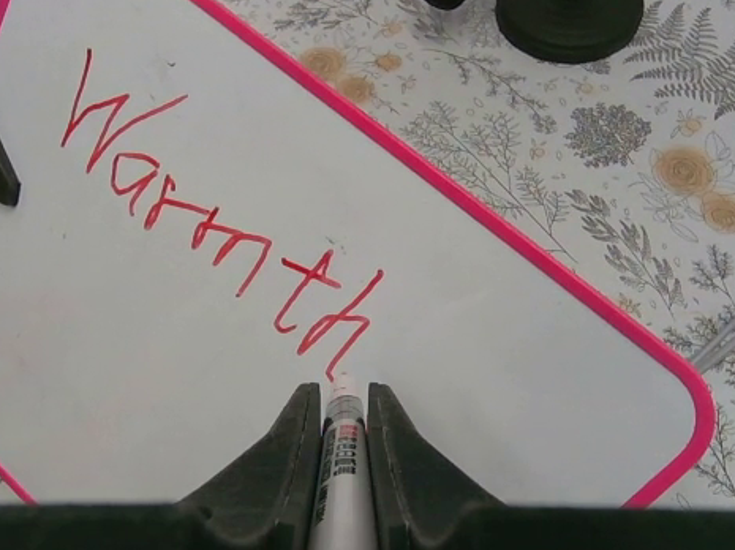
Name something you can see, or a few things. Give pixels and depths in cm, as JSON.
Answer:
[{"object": "marker", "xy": [340, 485], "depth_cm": 9.8}]

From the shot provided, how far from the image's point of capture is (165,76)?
26.3 centimetres

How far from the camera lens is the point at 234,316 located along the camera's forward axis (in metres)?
0.262

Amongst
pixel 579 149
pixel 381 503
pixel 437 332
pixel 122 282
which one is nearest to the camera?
pixel 381 503

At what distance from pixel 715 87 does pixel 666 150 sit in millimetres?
74

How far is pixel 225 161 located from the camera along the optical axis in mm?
257

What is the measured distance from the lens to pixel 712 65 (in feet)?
1.607

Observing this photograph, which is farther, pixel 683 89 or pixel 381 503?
pixel 683 89

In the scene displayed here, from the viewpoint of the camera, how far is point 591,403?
0.213 metres

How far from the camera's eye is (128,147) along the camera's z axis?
0.273 m

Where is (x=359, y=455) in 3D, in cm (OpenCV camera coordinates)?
(-0.1, 3.3, 11.2)

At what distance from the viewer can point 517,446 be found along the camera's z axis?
22.5cm

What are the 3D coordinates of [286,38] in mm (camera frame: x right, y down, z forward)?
(-68, -199, 537)

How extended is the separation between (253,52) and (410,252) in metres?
0.101

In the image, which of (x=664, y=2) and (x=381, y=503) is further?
(x=664, y=2)

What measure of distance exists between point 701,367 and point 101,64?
1.201 feet

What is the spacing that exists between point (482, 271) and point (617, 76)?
0.343 m

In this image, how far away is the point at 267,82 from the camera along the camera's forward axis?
0.813 feet
